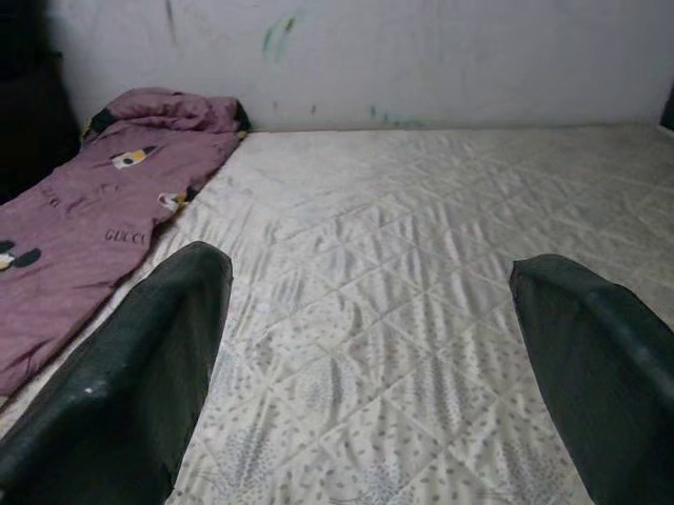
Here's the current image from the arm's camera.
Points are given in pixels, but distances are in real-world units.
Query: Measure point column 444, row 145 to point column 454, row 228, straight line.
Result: About 442 millimetres.
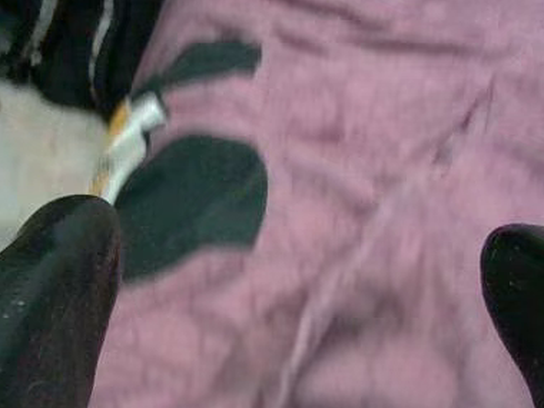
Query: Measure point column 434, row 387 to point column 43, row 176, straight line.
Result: About 808 millimetres.
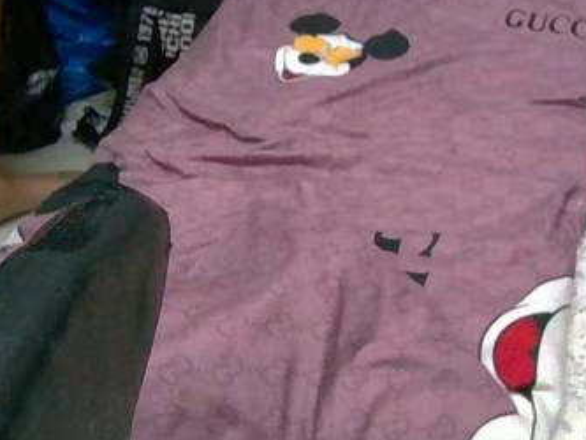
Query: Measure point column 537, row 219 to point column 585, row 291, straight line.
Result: About 58 millimetres.
